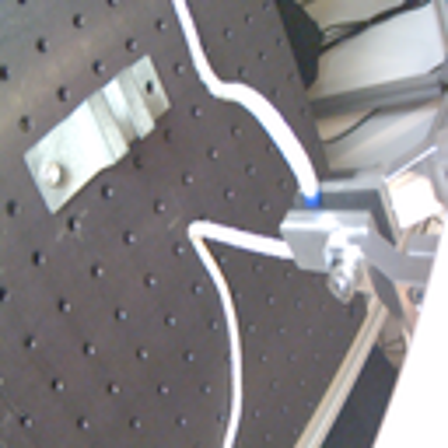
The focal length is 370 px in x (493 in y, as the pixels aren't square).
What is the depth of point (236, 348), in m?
0.264
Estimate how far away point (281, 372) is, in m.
0.303
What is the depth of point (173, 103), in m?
0.235
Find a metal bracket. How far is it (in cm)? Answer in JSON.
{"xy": [99, 134], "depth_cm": 18.4}
